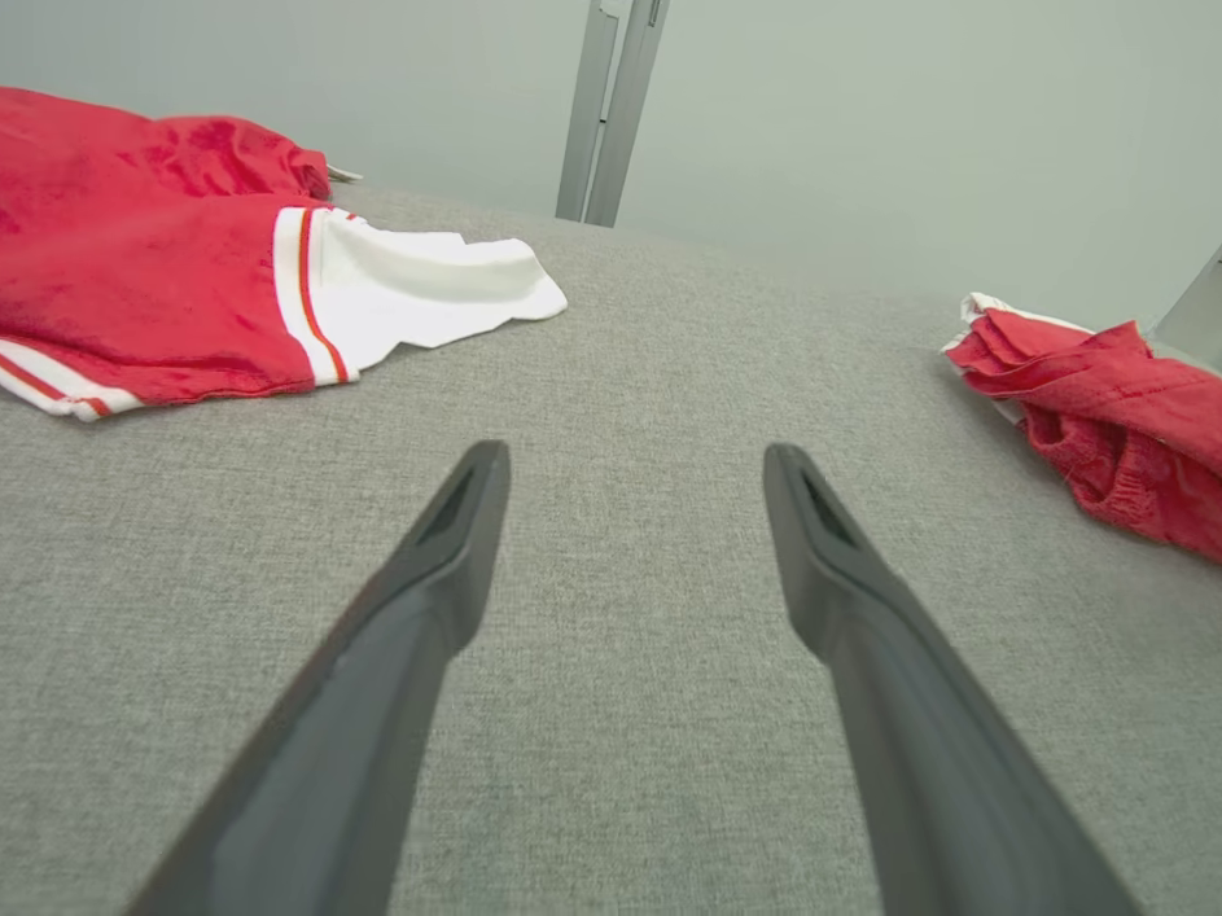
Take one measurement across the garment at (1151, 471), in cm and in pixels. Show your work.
Physical size ≈ 7.7 cm
Endpoints: (1118, 525), (1213, 375)
Apparent size = √((1213 − 1118)² + (525 − 375)²) = 178 px
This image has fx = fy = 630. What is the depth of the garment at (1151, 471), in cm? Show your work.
Depth = focal length × physical size ÷ apparent size = 630 × 7.7 ÷ 178 = 27.3 cm
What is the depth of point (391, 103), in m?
0.670
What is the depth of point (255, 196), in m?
0.271
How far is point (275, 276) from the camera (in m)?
0.258
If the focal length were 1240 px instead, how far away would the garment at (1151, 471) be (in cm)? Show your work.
Depth = focal length × physical size ÷ apparent size = 1240 × 7.7 ÷ 178 = 53.6 cm
